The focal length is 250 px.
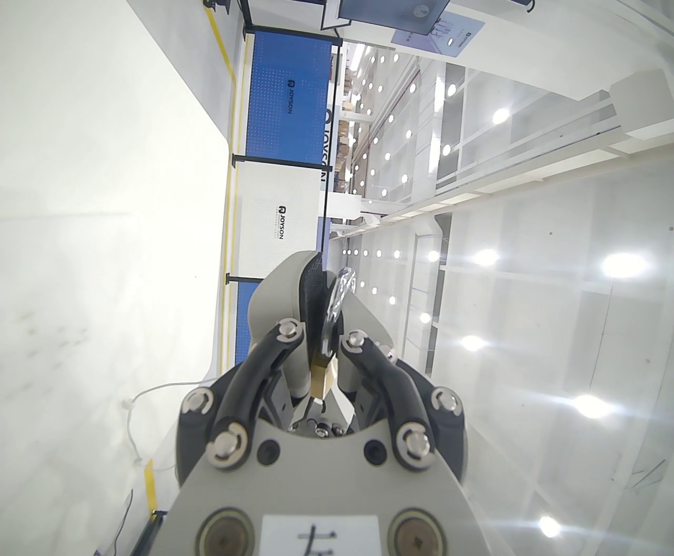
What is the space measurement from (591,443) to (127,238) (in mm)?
6464

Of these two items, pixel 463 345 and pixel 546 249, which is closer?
pixel 546 249

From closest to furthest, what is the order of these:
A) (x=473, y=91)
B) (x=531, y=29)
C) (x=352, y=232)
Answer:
(x=531, y=29) → (x=473, y=91) → (x=352, y=232)

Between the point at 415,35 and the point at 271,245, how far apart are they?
287.9cm

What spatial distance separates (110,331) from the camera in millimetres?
266

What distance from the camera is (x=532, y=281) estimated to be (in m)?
4.533

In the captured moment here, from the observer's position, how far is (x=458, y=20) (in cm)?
220.3

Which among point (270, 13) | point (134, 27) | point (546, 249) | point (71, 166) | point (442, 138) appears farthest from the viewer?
point (442, 138)

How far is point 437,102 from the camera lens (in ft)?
18.407

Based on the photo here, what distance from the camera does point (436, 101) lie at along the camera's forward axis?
5614 millimetres

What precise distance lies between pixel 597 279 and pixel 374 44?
4767 millimetres

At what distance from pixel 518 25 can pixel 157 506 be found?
5117mm

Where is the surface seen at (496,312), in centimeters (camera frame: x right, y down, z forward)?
(350.1, 70.4, 510.9)

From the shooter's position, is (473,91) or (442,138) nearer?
(473,91)

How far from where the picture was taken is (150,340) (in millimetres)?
353

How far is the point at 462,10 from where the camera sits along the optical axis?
207.0 centimetres

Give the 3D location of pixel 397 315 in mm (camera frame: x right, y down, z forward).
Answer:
(2032, 1077, 7300)

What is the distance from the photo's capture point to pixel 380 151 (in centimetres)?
763.0

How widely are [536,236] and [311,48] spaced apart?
474.2cm

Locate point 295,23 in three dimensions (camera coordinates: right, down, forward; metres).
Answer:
(-0.359, -2.864, 2.654)

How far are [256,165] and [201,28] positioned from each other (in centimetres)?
140.1

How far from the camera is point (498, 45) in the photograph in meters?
2.402
